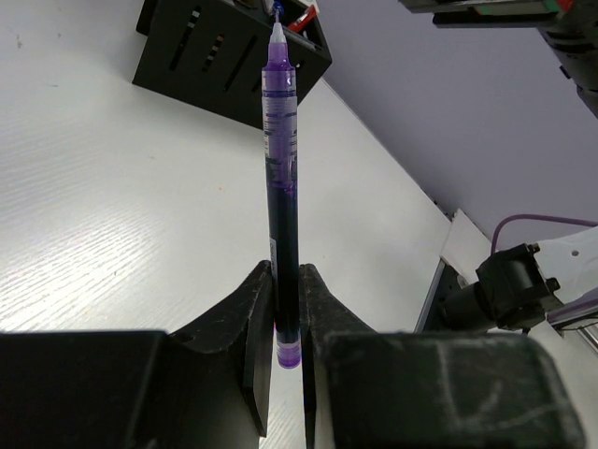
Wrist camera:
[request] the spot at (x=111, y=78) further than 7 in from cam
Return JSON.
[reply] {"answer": true}
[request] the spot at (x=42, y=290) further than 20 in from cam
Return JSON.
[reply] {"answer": false}
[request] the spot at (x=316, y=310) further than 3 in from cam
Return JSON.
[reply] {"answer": true}
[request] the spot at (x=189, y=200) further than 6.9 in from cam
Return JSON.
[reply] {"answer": true}
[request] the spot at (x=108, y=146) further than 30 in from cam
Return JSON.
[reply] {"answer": false}
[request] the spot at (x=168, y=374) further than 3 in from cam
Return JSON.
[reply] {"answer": false}
